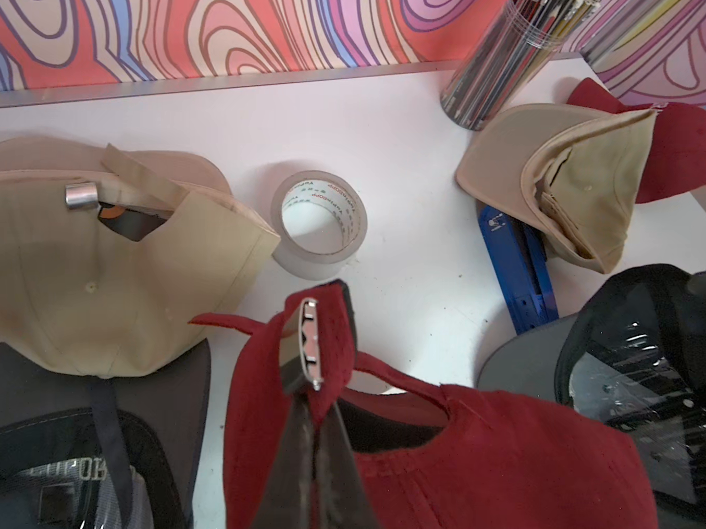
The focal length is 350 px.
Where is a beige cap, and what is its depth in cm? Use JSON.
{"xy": [76, 262], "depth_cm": 26.2}
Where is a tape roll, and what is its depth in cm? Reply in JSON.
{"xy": [319, 218], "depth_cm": 39.4}
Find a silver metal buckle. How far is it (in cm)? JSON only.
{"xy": [308, 343], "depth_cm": 9.0}
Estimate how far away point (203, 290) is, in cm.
25.8
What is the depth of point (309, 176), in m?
0.361
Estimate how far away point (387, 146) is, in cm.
46.8
